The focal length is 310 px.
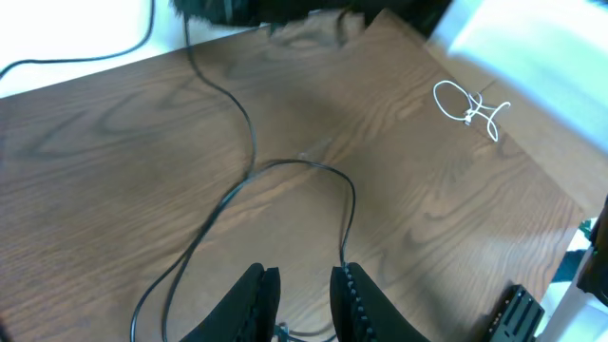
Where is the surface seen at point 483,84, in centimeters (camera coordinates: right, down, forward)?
(45.4, -22.3, 78.6)

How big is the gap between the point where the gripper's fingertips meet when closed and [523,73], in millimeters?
198

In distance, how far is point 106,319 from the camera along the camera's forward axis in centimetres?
37.1

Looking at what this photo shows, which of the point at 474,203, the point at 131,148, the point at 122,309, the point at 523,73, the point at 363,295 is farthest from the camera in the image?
the point at 474,203

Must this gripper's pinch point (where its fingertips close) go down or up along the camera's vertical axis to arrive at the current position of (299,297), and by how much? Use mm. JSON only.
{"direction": "down", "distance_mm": 152}

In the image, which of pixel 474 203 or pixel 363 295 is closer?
pixel 363 295

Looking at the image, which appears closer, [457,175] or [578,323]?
[578,323]

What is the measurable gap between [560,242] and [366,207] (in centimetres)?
47.4

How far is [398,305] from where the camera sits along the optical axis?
495 millimetres

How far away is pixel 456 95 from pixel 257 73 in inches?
20.47

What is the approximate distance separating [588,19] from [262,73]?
529mm

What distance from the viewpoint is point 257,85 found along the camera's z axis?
0.609 metres

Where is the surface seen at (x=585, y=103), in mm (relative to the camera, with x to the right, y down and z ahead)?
(169, -41, 185)

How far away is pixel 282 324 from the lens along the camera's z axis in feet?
1.409

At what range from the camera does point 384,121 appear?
0.674 m

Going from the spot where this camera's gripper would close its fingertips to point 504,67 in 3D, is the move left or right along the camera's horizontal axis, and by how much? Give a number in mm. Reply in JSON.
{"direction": "right", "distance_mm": 131}

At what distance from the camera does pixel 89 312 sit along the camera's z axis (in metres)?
0.370

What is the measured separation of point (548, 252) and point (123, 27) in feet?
2.996

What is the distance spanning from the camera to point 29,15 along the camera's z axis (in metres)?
0.392

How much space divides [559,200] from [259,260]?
2.415 feet

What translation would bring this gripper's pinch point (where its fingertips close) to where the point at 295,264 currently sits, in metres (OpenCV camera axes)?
(-0.015, 0.109, 0.378)

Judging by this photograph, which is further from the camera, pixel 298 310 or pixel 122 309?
pixel 298 310

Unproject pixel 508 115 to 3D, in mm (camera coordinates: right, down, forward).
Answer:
(511, -141, 772)

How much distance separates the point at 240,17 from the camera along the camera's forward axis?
27.1cm

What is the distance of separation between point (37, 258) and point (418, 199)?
598 mm

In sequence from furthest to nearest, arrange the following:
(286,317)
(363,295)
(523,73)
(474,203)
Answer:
(474,203) > (286,317) > (523,73) > (363,295)

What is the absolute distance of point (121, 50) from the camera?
0.513 meters
